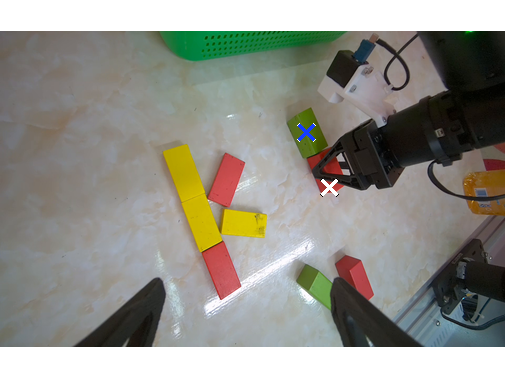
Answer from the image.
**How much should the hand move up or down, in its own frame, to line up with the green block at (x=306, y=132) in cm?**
Up: 3.7 cm

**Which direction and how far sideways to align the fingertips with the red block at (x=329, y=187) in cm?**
Right: 12.0 cm

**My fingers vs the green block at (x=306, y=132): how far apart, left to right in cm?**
Right: 8.4 cm

